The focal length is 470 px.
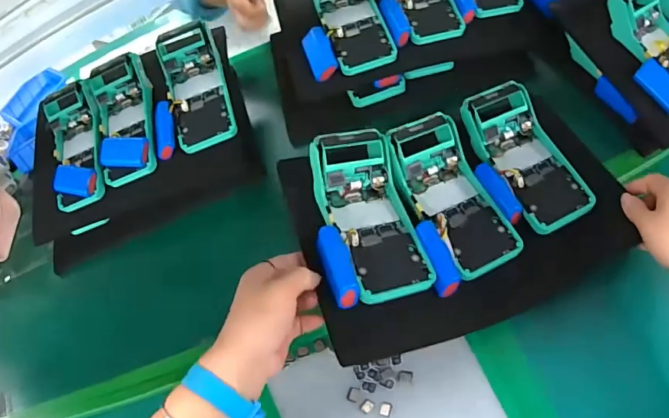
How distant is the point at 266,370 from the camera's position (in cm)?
34.6

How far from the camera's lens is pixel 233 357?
0.337m

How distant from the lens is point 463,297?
1.378 feet

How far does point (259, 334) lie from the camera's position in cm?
34.8

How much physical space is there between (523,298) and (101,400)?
0.461 meters

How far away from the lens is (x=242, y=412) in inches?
12.79

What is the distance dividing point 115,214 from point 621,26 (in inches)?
26.40

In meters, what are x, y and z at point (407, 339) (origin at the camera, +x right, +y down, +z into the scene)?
(0.061, 0.115, 0.401)

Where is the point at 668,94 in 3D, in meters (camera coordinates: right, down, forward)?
(0.386, -0.129, 0.439)

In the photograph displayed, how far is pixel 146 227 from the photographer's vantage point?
1.774 ft

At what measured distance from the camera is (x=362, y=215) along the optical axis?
0.462m

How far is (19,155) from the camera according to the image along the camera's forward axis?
67.6 centimetres

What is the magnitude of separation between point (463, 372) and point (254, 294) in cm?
21.3

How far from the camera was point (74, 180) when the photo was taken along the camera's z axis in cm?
53.2

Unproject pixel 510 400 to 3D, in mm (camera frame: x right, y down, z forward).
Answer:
(154, 179, 387)
